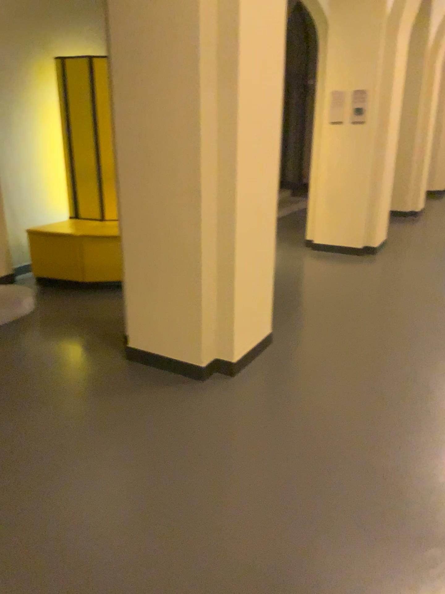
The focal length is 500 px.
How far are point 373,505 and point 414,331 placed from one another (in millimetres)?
1859

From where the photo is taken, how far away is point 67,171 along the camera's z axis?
4.61 m

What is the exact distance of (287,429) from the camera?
238 centimetres

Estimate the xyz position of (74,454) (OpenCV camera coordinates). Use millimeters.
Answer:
(-649, 723, 2186)

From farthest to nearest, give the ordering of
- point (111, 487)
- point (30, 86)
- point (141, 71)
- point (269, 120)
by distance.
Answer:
point (30, 86) → point (269, 120) → point (141, 71) → point (111, 487)

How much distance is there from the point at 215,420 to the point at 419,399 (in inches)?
43.9

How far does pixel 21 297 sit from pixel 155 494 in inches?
99.9

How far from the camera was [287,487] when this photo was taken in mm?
2006

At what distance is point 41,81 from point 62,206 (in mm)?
1096

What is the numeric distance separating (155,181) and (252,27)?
909 millimetres

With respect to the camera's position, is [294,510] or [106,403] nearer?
[294,510]

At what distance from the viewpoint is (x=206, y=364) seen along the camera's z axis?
284 cm

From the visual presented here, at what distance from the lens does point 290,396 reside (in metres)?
2.67

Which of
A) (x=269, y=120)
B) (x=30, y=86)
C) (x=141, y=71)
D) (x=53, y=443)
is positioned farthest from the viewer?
(x=30, y=86)

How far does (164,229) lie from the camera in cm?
267

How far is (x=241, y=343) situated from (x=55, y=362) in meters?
1.13

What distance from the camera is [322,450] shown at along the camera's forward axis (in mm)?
2232

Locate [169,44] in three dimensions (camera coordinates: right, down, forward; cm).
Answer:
(-25, -117, 236)

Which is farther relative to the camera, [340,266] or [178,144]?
[340,266]

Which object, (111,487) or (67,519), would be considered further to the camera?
(111,487)

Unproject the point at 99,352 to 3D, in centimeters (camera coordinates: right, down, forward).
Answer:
(-77, 39, 314)

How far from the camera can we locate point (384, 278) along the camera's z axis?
15.1ft

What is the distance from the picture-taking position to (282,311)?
383cm
